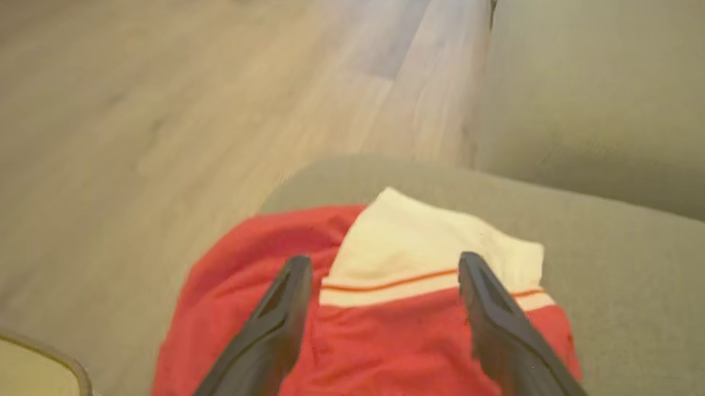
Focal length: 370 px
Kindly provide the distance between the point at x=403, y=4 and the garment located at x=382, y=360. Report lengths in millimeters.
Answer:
1741 millimeters
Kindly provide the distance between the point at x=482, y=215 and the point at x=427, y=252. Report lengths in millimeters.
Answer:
95 millimeters
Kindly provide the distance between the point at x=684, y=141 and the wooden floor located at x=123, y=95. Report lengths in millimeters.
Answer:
1228 millimeters
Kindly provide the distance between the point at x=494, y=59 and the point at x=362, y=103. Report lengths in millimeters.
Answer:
374 millimeters
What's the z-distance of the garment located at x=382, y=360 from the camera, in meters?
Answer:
0.181 meters
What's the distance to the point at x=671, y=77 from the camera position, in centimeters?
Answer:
51.0 centimeters
